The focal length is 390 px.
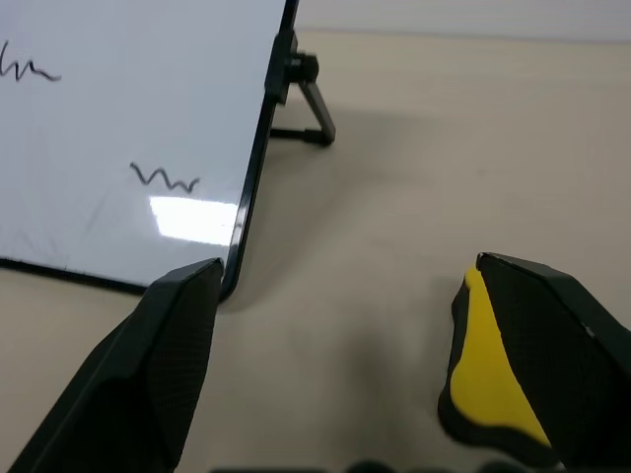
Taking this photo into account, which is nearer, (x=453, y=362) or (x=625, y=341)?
(x=625, y=341)

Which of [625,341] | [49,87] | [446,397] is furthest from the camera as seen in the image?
[49,87]

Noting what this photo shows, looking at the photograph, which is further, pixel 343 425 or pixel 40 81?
pixel 40 81

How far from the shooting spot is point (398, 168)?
9.53 inches

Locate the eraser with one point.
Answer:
[487,369]

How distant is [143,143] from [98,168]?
0.03 m

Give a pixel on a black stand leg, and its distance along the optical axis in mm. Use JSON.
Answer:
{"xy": [317, 114], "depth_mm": 222}

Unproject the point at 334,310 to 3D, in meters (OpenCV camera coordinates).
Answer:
(0.011, 0.035, 0.183)

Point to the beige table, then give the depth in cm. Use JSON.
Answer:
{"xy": [394, 197], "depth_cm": 22.6}

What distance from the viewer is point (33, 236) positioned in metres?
0.19

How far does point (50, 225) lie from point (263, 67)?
0.424ft

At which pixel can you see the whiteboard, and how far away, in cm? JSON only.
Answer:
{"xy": [129, 118], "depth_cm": 19.2}

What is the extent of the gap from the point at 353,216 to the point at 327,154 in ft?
0.18

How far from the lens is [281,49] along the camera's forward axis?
0.18 meters

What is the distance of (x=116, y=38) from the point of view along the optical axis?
0.20 meters

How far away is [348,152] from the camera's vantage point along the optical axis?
0.25 m

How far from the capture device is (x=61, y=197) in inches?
7.49

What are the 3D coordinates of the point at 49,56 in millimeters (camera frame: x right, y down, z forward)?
(-140, -96, 206)

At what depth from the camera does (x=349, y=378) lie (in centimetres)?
16.1

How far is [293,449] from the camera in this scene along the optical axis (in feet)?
0.46

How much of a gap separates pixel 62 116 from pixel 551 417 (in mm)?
235
